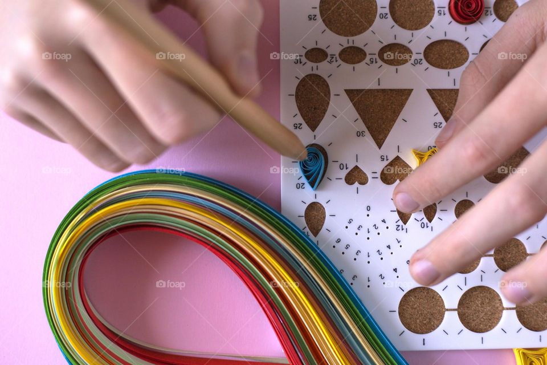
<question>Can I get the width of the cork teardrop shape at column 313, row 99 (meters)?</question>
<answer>Something like 0.015 m.</answer>
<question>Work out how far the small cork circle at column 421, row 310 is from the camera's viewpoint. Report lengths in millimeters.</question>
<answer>Roughly 271 mm.</answer>
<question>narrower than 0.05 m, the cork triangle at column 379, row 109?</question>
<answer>Yes.</answer>
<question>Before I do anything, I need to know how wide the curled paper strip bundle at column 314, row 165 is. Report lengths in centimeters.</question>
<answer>1.2 cm or so.</answer>
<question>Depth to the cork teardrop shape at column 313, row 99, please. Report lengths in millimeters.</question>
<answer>Roughly 271 mm.</answer>
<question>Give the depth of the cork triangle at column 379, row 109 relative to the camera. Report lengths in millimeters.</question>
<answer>Roughly 272 mm.</answer>
